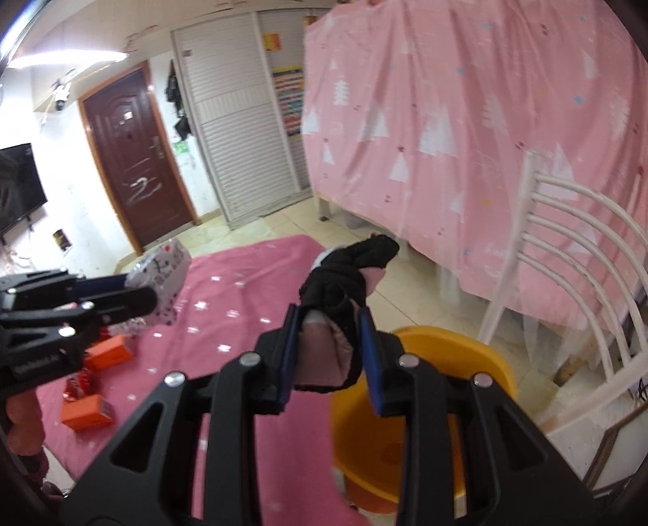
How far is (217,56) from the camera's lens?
144.2 cm

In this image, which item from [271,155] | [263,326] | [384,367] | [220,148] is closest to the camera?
[384,367]

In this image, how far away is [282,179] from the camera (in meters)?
2.300

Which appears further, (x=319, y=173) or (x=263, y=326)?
(x=319, y=173)

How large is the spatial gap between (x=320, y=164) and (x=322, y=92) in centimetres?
50.7

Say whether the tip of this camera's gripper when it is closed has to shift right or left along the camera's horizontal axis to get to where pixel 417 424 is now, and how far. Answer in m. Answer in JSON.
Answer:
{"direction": "right", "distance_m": 0.022}

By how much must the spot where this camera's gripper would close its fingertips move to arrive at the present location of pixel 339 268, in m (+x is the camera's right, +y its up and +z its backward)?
(0.005, 0.029, -0.005)

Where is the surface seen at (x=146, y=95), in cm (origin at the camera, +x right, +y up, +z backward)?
(-192.1, 167.5, -167.0)

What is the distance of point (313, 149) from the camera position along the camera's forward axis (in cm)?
164.5

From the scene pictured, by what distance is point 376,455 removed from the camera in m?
0.326

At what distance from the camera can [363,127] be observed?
118.8 centimetres

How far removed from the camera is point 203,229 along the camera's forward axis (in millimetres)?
2443

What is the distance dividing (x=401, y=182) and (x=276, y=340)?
115.4 cm

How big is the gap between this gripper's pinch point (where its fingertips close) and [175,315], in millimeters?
109

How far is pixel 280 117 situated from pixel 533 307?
2.278 meters

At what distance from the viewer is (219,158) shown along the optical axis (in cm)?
190.8

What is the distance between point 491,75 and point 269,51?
78.28 inches

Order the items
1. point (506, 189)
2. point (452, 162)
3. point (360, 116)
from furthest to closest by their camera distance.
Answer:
point (360, 116) → point (452, 162) → point (506, 189)

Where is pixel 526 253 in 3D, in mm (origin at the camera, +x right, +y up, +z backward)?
(360, 3, -349)

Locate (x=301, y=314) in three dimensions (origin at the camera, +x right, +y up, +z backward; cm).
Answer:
(-1.3, -2.8, -11.3)

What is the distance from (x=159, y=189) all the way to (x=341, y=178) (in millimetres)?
2111

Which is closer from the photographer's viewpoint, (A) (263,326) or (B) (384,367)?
(B) (384,367)

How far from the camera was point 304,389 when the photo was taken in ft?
0.341

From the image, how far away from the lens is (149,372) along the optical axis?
195 millimetres

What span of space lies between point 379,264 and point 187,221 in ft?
9.730

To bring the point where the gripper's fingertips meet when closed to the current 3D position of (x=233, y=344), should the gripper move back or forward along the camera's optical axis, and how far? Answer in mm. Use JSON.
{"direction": "forward", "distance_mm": 90}

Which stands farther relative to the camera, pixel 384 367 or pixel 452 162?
pixel 452 162
